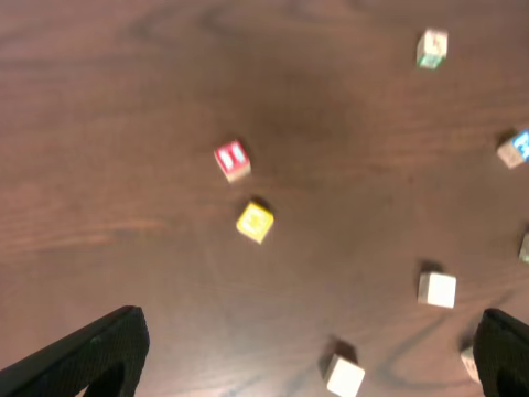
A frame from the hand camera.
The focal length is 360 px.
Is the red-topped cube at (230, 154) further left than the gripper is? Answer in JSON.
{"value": true}

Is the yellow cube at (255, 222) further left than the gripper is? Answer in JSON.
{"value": true}

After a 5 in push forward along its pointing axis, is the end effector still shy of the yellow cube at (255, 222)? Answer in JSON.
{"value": true}

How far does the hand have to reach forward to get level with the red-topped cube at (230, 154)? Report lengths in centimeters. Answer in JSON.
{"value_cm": 30.4}

